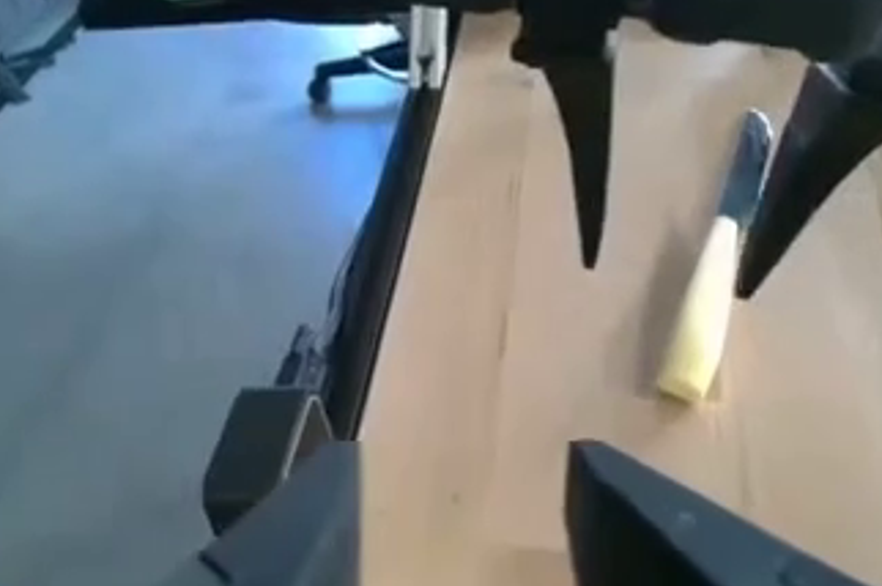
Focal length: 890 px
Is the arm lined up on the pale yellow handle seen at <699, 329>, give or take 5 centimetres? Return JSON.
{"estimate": false}
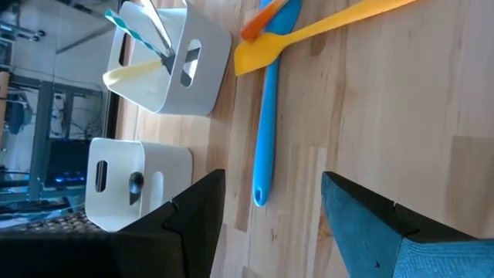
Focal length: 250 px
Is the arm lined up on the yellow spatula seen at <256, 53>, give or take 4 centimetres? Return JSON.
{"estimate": false}
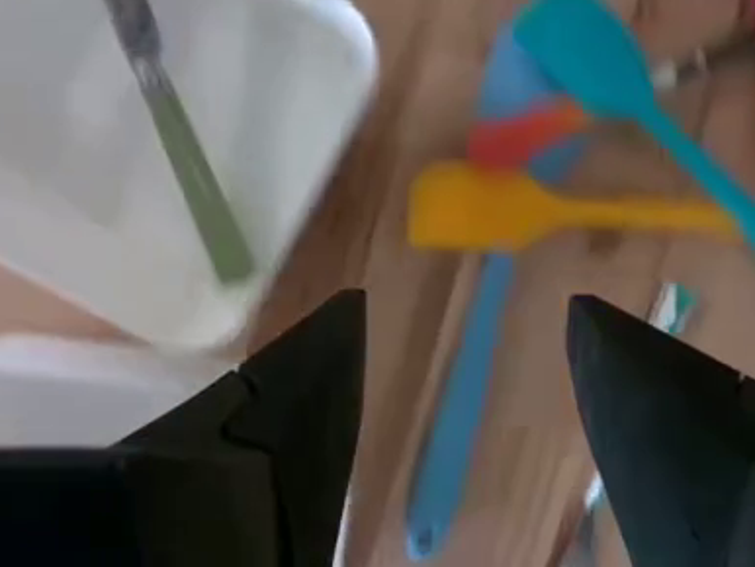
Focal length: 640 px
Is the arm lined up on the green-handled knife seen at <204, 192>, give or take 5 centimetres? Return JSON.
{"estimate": false}
